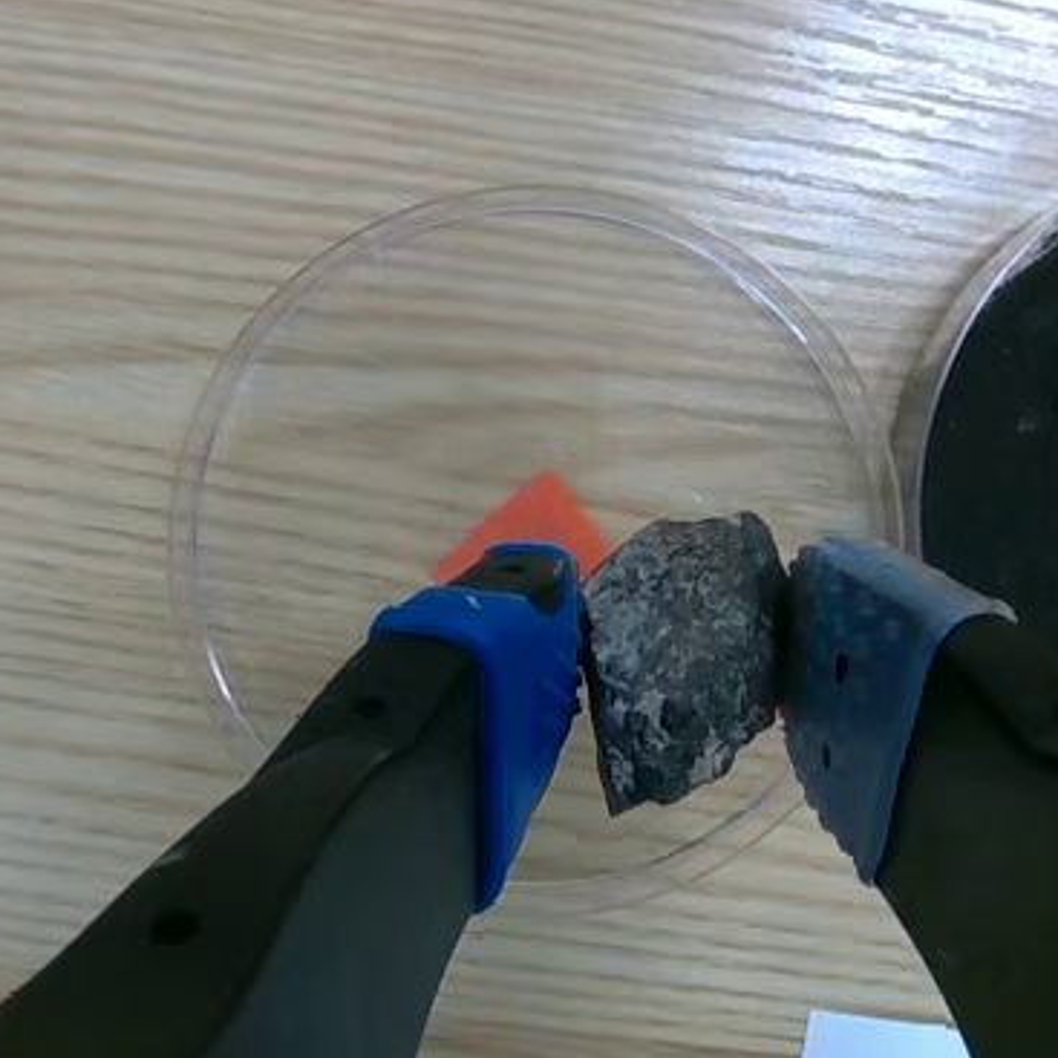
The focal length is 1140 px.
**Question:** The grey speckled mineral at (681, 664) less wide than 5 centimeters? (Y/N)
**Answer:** Y.

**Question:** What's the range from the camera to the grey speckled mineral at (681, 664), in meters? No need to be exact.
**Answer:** 0.14

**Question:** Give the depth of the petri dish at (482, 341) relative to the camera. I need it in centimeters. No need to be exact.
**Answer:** 15

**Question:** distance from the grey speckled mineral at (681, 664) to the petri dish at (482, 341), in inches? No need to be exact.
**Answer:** 2

